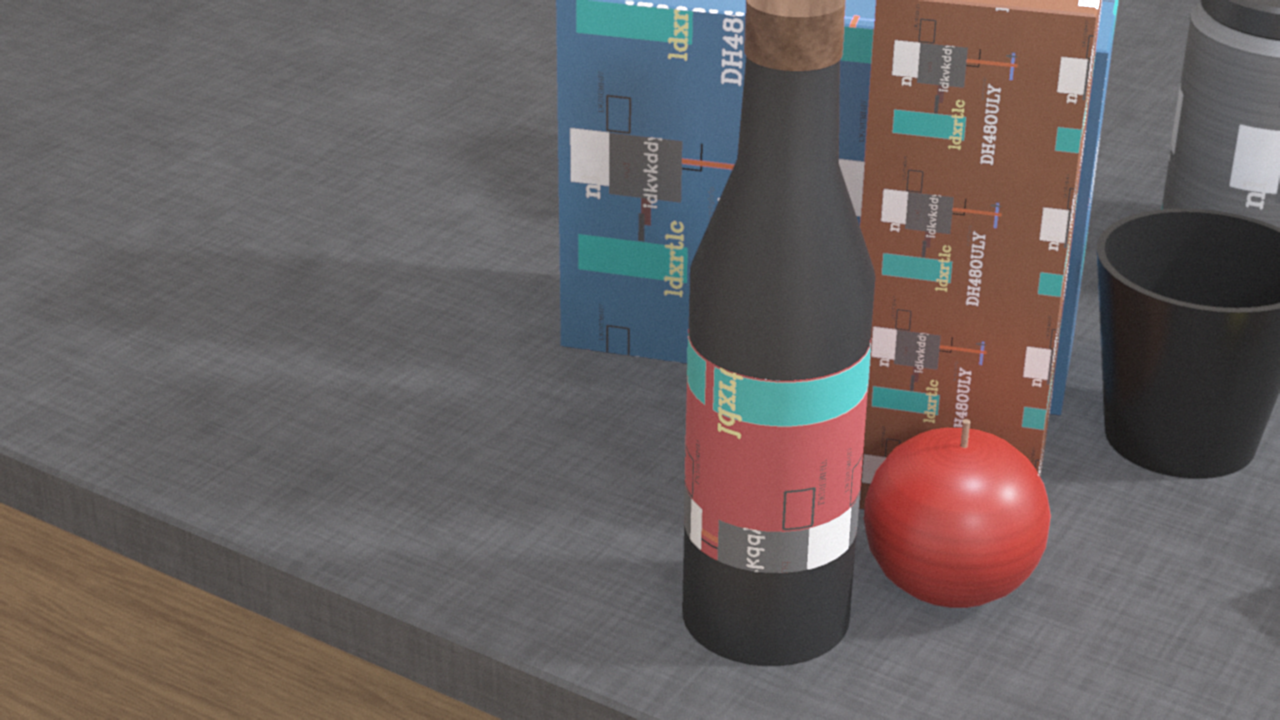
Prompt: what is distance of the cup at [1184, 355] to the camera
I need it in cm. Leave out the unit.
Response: 78.0

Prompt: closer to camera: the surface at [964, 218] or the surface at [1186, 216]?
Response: surface at [964, 218]

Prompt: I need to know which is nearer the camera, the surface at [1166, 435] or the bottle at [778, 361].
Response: bottle at [778, 361]

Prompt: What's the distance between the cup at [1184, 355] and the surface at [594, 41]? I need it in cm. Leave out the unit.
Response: 26.0

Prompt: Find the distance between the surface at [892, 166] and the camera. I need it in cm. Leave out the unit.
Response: 72.1

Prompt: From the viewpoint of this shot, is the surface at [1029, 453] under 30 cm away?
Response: No.

